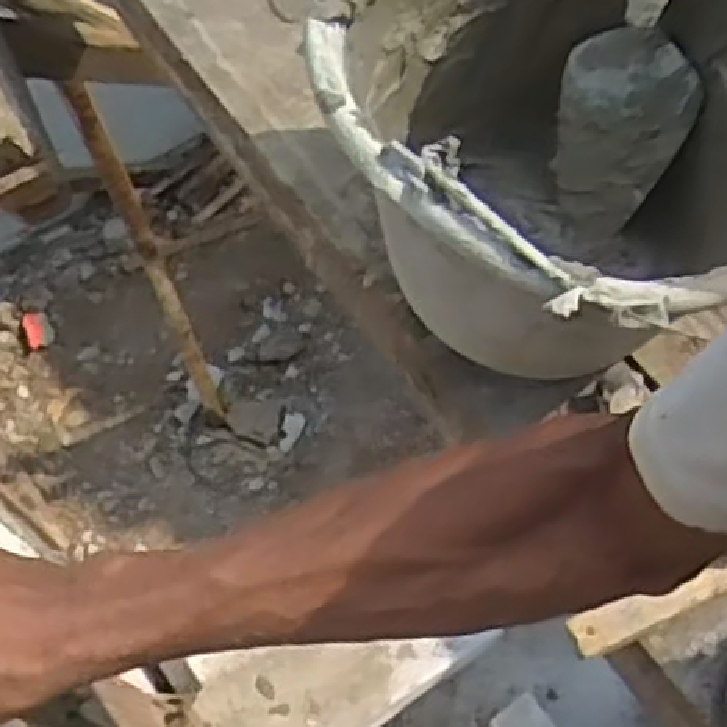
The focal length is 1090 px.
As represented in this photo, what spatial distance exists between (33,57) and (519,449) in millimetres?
999

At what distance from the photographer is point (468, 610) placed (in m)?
0.47

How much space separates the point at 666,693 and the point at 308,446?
2.16 metres

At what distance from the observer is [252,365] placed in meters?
2.88

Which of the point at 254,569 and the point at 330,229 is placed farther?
the point at 330,229

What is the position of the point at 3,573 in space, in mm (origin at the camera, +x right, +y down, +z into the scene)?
(-156, 90, 490)

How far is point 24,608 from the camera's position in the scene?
18.83 inches

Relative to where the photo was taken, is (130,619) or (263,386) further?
(263,386)

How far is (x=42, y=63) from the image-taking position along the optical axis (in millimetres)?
1282

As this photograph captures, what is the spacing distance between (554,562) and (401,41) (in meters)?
0.34

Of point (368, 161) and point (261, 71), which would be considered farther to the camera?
point (261, 71)

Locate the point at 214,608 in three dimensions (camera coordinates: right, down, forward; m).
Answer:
(-0.063, 0.104, 0.476)

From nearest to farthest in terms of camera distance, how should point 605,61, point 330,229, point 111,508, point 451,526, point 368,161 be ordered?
point 451,526 → point 368,161 → point 605,61 → point 330,229 → point 111,508

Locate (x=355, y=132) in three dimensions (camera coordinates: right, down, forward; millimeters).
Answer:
(-4, -114, 531)

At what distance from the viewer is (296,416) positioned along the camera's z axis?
281.5 centimetres

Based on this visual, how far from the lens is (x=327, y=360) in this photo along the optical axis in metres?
2.88

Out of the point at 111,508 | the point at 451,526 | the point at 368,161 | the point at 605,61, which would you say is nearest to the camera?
the point at 451,526

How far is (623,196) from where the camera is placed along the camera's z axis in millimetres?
697

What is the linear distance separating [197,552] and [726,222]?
1.223 ft

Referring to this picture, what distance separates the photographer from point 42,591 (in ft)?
1.60

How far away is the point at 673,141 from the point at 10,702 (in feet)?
1.58

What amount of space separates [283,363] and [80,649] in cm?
241.6

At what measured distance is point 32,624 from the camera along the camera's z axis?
47.5cm
